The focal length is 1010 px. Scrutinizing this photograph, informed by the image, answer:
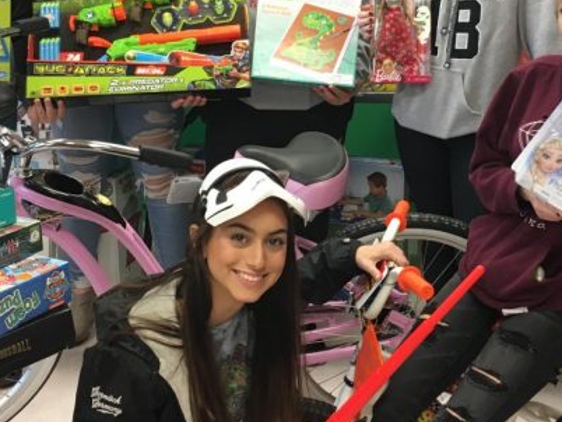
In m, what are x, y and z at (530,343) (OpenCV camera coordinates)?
(0.46, 0.24, 1.85)

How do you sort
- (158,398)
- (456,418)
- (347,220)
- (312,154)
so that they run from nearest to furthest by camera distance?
(158,398), (456,418), (312,154), (347,220)

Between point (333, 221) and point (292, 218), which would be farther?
point (333, 221)

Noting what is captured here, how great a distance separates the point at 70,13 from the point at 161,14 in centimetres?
22

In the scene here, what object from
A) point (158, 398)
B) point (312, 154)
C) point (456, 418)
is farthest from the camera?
point (312, 154)

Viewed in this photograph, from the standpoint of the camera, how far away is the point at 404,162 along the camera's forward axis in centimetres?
259

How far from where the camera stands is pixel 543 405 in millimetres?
2008

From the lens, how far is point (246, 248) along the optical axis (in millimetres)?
1459

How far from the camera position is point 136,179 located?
115 inches

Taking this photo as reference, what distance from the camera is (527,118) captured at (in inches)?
73.7

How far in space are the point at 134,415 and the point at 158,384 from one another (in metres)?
0.05

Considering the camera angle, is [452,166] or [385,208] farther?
[385,208]

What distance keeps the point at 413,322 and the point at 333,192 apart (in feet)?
1.26

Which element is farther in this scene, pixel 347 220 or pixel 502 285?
pixel 347 220

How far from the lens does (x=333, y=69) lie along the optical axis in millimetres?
2425

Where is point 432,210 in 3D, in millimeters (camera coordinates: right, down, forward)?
(391, -3, 2589)

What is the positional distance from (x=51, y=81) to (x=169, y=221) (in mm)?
516

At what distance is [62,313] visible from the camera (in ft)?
5.16

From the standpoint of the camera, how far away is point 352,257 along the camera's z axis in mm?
1743

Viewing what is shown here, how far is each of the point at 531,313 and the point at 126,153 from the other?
0.89 m

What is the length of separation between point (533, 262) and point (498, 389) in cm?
24

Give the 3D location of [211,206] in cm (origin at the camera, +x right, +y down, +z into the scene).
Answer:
(-10, -1, 144)

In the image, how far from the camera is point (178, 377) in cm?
149
